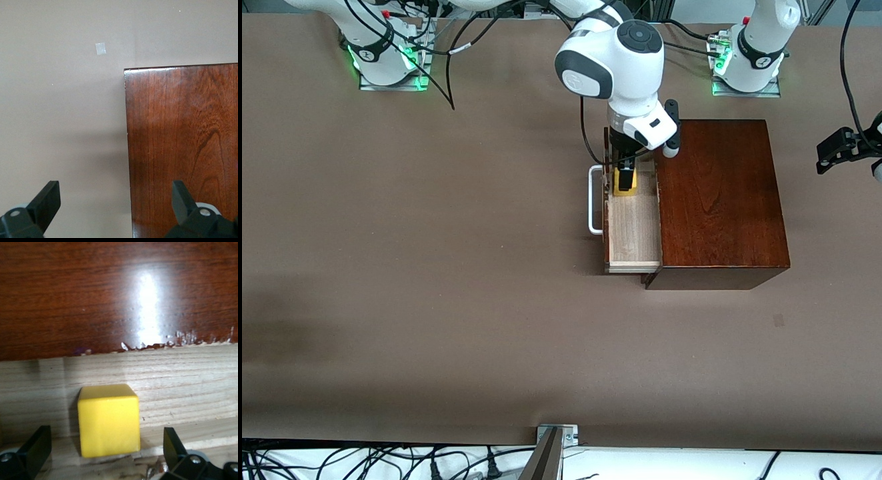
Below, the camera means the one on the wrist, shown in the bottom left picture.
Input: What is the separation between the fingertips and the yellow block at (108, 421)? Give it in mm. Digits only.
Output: 18
